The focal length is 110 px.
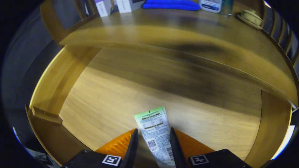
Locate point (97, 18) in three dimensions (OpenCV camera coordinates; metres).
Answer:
(-0.146, -0.210, 0.210)

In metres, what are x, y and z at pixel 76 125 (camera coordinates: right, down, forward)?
(-0.174, 0.106, 0.182)

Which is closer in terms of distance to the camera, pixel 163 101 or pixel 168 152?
pixel 168 152

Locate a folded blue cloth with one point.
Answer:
(171, 4)

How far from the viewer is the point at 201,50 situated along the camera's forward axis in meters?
0.089

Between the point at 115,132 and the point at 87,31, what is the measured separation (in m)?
0.232

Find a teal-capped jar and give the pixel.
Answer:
(227,1)

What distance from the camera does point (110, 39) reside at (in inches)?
4.70

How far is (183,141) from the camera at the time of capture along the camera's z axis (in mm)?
101

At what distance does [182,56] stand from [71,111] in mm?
276

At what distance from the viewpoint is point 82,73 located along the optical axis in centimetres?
25.9

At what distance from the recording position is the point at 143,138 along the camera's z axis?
0.515 ft

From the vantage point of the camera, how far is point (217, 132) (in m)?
0.140

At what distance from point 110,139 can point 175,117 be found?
5.11 inches

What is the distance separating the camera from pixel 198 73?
0.689 ft

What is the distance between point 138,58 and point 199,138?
23.9 centimetres

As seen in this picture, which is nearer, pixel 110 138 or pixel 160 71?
pixel 110 138

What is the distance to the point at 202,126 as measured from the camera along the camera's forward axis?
0.153 meters

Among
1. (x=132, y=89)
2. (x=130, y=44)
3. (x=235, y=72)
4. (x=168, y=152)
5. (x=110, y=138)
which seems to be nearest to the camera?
(x=235, y=72)

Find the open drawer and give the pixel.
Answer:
(53, 88)
